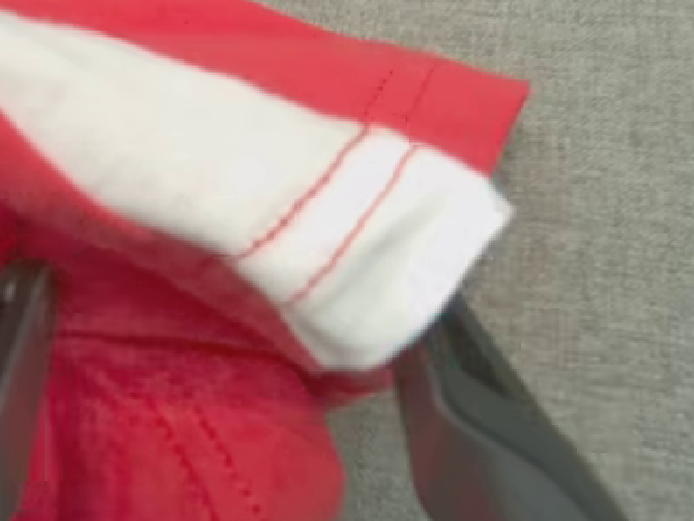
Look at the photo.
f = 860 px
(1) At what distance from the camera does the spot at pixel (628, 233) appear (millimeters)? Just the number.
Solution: 154
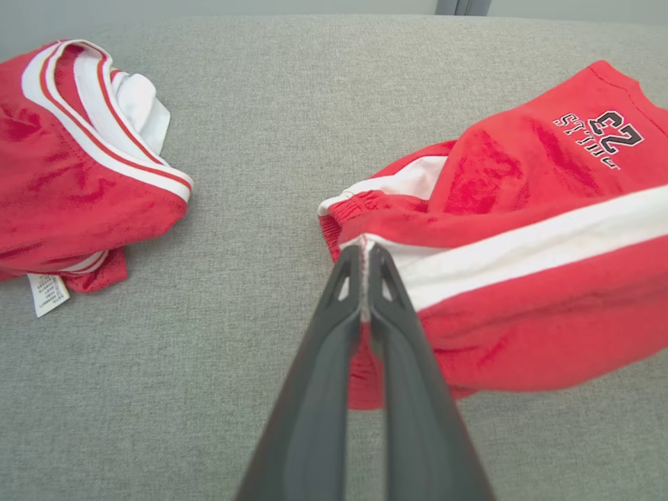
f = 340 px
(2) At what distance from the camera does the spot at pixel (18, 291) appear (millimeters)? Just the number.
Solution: 215
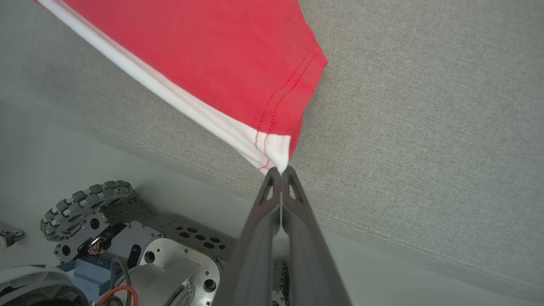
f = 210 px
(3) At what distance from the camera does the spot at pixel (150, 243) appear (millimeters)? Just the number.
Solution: 206
